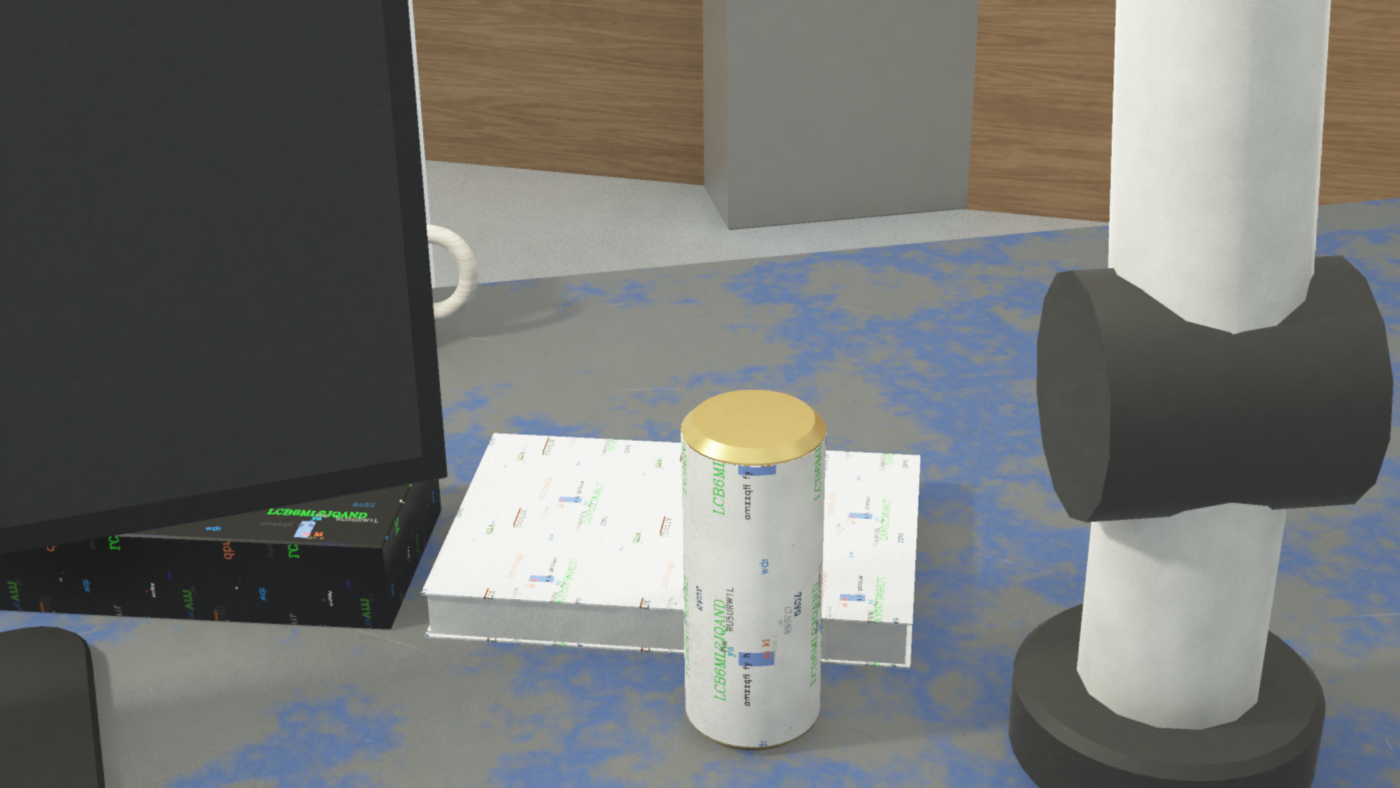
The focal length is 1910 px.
- The can at <753, 567>: less than 30 centimeters from camera? (yes/no)
- no
- What is the depth value of the surface at <194, 745> (cm)?
- 74 centimeters
- Need depth of the book at <618, 550> from the camera. Answer in cm.
- 82 centimeters
- How far is the surface at <645, 290> from me, looking through this camera (cm)?
- 112 centimeters
- does the surface at <671, 569> exceed 200 centimeters in distance from the camera
(yes/no)
- no
- Which of these is closer to the viewer: the surface at <735, 740> or the surface at <442, 22>?
- the surface at <735, 740>
